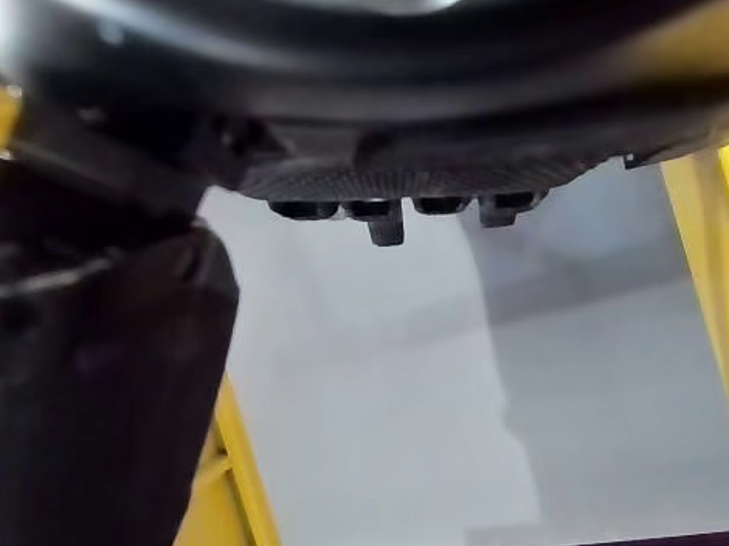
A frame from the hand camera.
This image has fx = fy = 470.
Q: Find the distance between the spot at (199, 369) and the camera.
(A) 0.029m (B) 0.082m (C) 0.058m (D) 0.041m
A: C
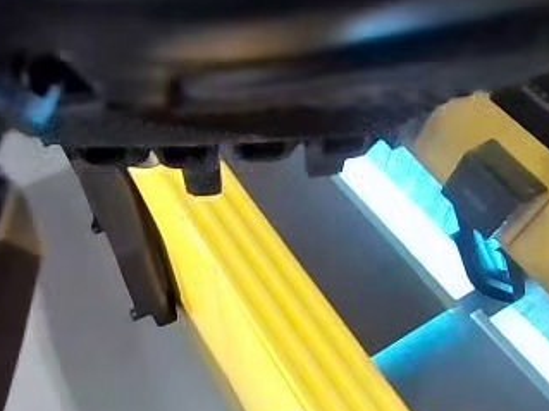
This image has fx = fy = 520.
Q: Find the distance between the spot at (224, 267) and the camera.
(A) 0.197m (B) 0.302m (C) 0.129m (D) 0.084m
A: B
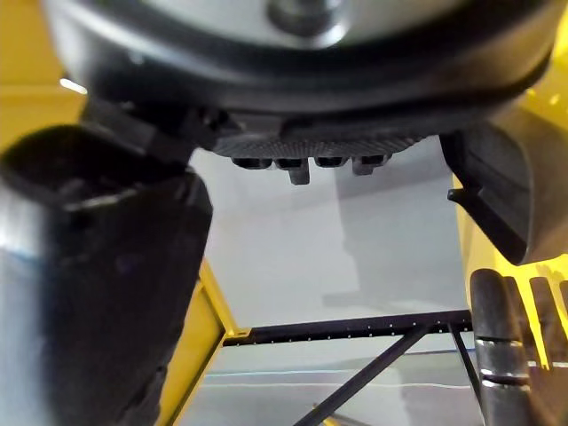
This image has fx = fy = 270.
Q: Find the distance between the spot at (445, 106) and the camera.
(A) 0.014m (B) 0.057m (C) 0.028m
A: B
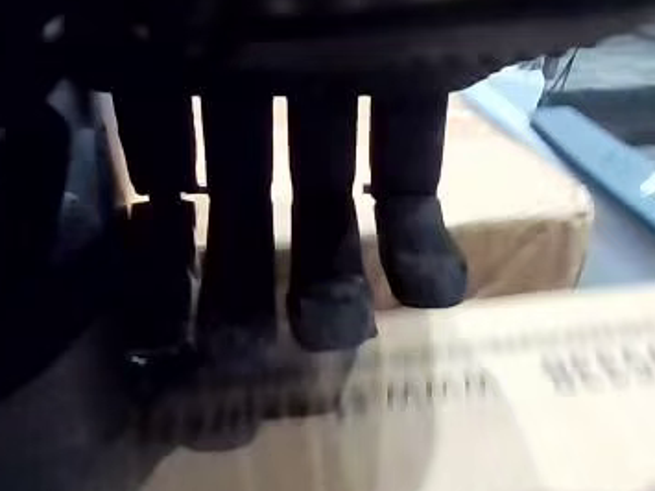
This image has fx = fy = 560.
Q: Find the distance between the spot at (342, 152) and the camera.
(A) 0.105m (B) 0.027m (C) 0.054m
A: A
